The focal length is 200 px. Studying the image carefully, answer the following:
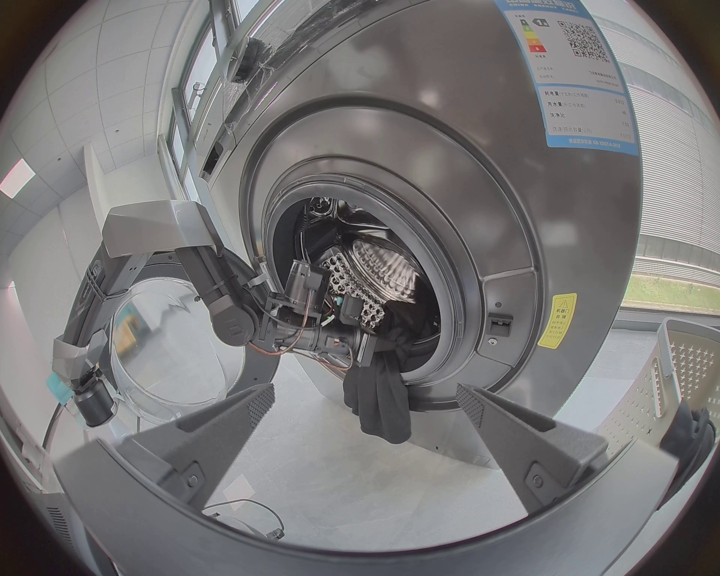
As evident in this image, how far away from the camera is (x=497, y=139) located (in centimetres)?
8.1

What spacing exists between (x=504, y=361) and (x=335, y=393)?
47.2 centimetres

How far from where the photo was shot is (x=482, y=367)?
18.1 centimetres

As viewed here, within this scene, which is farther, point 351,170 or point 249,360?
point 249,360

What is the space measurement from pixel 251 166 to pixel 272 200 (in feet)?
0.191

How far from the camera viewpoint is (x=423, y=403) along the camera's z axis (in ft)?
0.915

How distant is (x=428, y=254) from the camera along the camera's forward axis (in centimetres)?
15.4

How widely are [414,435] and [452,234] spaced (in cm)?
46.7

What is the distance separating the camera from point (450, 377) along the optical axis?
21.8 cm

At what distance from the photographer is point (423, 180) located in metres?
0.127

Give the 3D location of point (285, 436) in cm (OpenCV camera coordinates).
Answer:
(-25.2, 49.9, 53.1)

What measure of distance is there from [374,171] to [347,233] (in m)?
0.439

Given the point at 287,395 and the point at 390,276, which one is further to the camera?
the point at 287,395

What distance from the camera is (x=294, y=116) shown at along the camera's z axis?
0.143 metres

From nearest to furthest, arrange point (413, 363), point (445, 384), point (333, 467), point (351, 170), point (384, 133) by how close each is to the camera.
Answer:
1. point (384, 133)
2. point (351, 170)
3. point (445, 384)
4. point (413, 363)
5. point (333, 467)

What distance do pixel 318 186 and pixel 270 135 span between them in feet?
0.299

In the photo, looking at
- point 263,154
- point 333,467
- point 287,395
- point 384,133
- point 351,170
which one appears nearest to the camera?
point 384,133

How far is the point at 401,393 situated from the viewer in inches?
10.95

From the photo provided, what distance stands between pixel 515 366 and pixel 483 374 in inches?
1.58

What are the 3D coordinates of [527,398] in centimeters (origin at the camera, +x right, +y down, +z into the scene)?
(18.5, 12.3, 15.7)

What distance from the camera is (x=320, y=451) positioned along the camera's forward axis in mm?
468

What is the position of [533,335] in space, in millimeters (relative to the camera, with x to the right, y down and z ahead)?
(144, 39, 127)

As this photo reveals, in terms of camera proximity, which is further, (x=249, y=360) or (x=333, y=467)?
(x=333, y=467)
